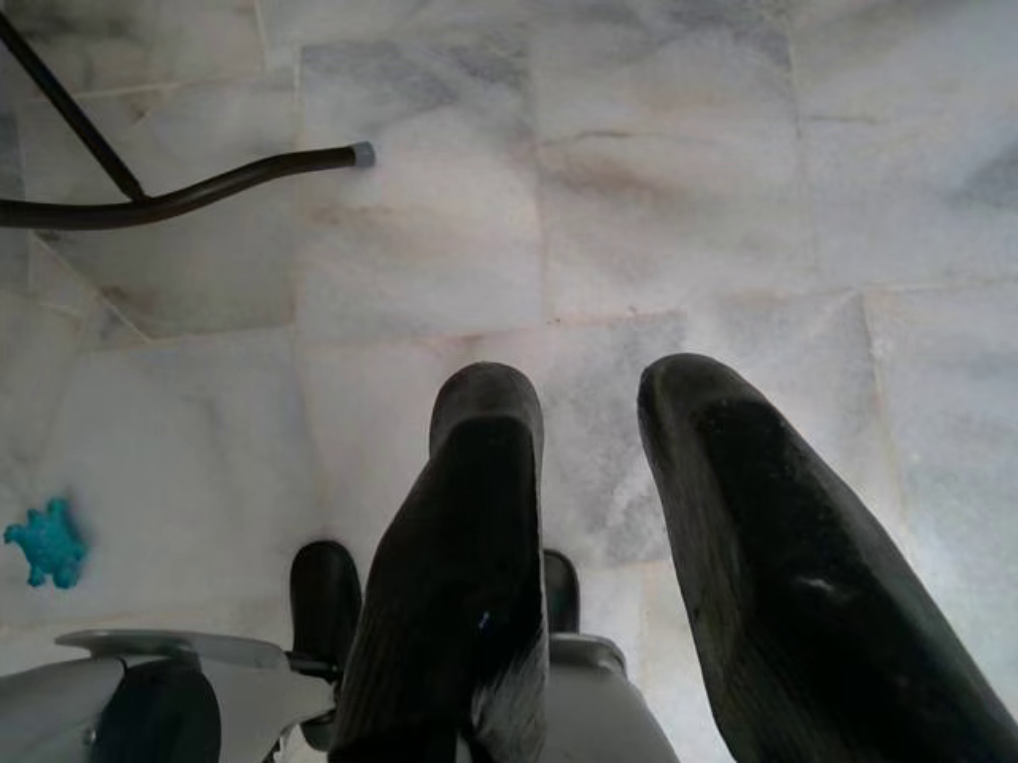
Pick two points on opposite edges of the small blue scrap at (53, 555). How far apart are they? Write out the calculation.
Physical size ≈ 9.0 cm
Edges: (32, 509), (69, 589)
Size in the image = √((69 - 32)² + (589 - 509)²) = 88 px
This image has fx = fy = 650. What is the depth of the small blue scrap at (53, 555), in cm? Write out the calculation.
Depth = focal length × physical size / size in the image = 650 × 9.0 / 88 = 66.5 cm
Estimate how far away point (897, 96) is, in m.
0.675
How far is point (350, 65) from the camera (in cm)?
72.9
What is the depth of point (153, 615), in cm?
65.0
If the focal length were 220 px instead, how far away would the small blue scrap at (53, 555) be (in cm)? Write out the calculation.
Depth = focal length × physical size / size in the image = 220 × 9.0 / 88 = 22.5 cm
